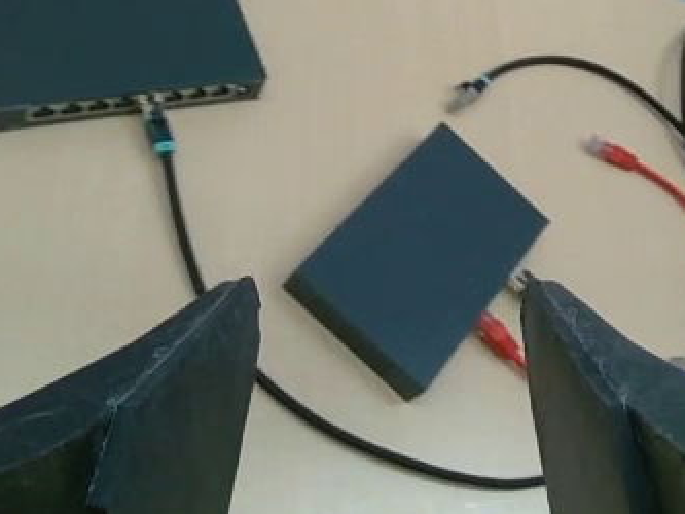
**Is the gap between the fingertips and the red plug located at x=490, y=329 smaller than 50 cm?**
Yep

